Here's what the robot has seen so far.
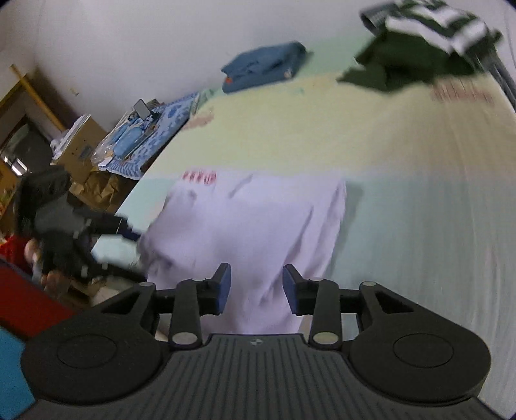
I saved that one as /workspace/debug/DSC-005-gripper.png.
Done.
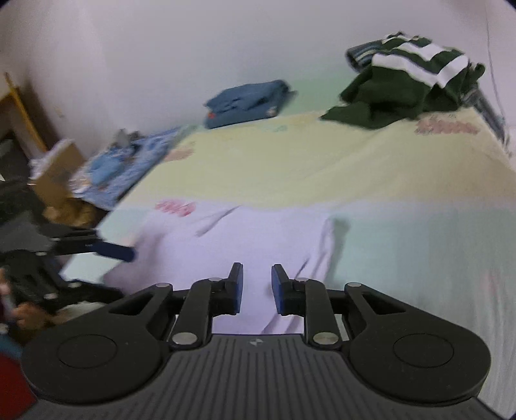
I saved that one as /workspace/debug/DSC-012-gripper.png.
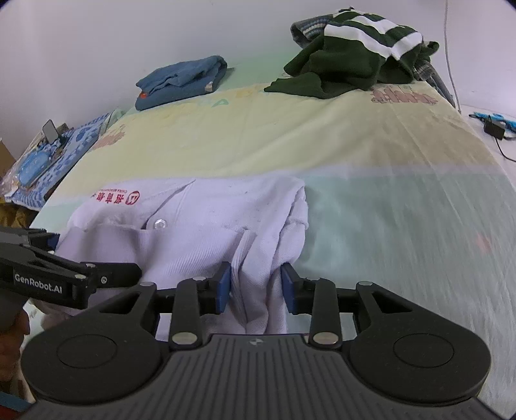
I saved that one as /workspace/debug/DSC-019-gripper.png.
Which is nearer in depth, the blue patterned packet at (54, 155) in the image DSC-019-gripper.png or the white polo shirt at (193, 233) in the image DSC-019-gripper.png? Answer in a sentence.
From the camera's viewpoint, the closer of the blue patterned packet at (54, 155) in the image DSC-019-gripper.png and the white polo shirt at (193, 233) in the image DSC-019-gripper.png is the white polo shirt.
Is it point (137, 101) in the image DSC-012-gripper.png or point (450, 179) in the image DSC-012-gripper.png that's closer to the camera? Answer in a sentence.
For point (137, 101) in the image DSC-012-gripper.png versus point (450, 179) in the image DSC-012-gripper.png, closer to the camera is point (450, 179) in the image DSC-012-gripper.png.
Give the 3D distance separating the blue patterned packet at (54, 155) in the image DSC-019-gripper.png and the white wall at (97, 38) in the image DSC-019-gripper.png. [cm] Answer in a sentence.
The straight-line distance between the blue patterned packet at (54, 155) in the image DSC-019-gripper.png and the white wall at (97, 38) in the image DSC-019-gripper.png is 45.0 cm.
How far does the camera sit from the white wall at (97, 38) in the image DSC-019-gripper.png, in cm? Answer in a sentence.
Measured from the camera, the white wall at (97, 38) in the image DSC-019-gripper.png is 55.5 cm away.
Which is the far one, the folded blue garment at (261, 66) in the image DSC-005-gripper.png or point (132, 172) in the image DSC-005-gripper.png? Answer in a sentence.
In terms of distance to the camera, between the folded blue garment at (261, 66) in the image DSC-005-gripper.png and point (132, 172) in the image DSC-005-gripper.png the larger belongs to point (132, 172) in the image DSC-005-gripper.png.
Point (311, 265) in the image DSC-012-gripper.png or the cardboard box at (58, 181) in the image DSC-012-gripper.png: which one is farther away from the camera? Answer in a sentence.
Between point (311, 265) in the image DSC-012-gripper.png and the cardboard box at (58, 181) in the image DSC-012-gripper.png, the more distant from the lens is the cardboard box at (58, 181) in the image DSC-012-gripper.png.
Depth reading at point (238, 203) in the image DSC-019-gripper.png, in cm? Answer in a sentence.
From where the picture was taken, point (238, 203) in the image DSC-019-gripper.png is about 18.0 cm away.
